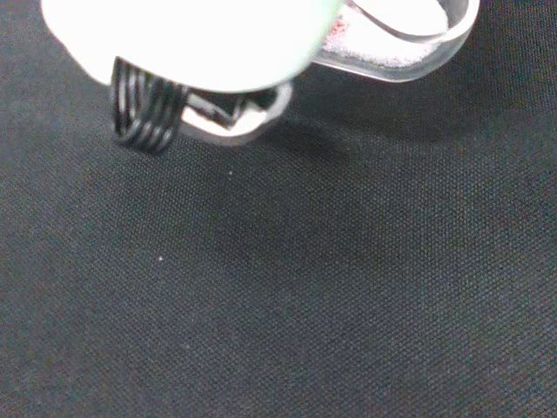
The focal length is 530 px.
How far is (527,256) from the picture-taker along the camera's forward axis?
11.1cm

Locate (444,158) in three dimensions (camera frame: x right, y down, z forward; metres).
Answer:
(0.038, -0.012, 0.123)

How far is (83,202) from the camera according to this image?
12.7cm

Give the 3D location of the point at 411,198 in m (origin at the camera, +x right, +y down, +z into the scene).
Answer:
(0.029, -0.002, 0.119)

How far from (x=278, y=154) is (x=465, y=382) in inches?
2.52

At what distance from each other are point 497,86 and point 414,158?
0.029 metres

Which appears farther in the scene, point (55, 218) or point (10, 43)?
point (10, 43)

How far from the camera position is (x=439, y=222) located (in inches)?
4.58

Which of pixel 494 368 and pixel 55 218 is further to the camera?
pixel 55 218

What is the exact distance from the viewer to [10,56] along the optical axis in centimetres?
15.1

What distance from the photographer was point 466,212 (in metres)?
0.117

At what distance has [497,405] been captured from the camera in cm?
9.9

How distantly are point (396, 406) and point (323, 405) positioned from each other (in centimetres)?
1.4

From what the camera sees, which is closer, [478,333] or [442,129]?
[478,333]

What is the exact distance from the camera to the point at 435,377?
10.2cm

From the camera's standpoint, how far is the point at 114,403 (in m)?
0.106

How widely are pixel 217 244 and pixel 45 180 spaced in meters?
0.047

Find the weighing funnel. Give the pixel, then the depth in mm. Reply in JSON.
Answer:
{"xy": [409, 48], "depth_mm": 130}
